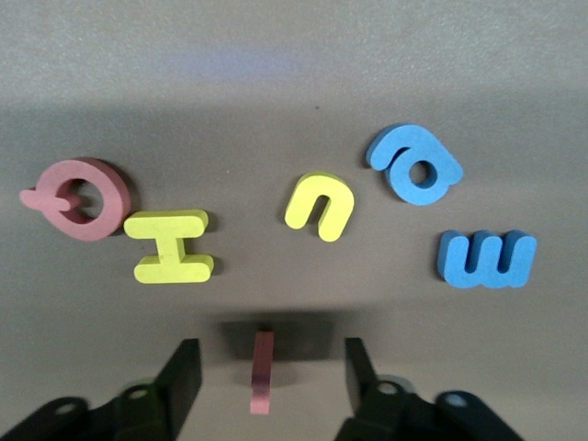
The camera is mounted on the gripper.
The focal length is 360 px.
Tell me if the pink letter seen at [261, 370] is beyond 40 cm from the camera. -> No
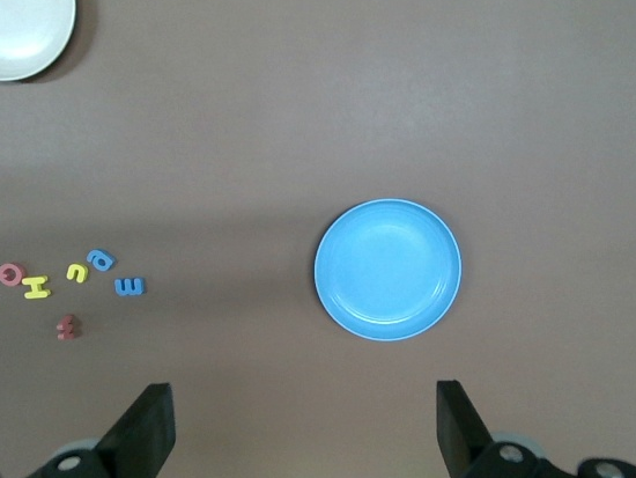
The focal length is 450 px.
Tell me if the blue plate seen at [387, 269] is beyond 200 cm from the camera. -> No
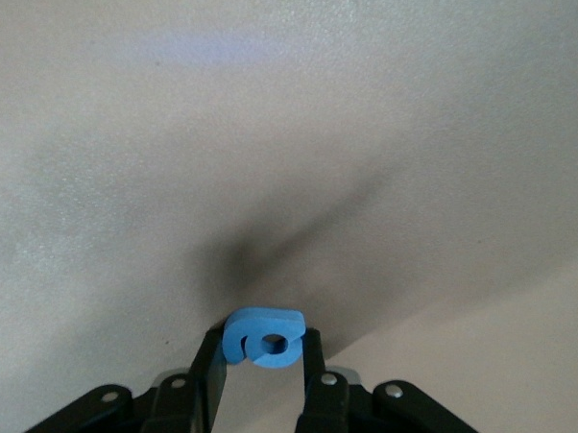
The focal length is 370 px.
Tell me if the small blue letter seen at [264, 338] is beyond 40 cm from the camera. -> No
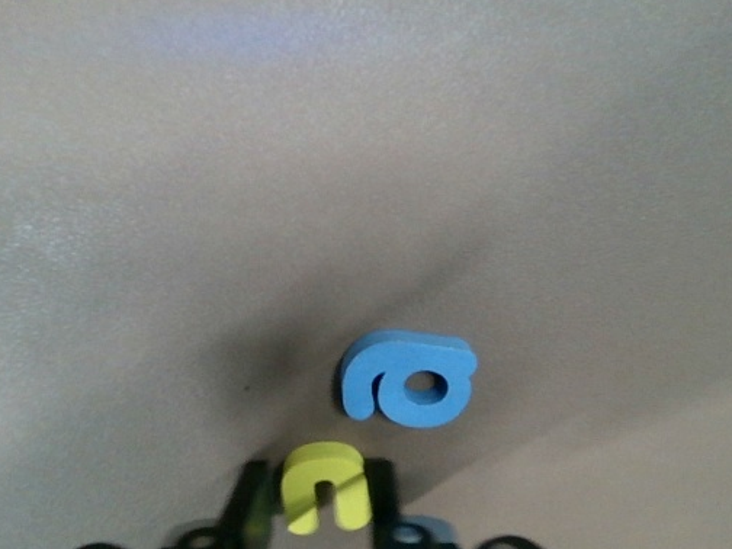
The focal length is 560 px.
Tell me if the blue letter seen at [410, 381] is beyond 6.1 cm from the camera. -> Yes
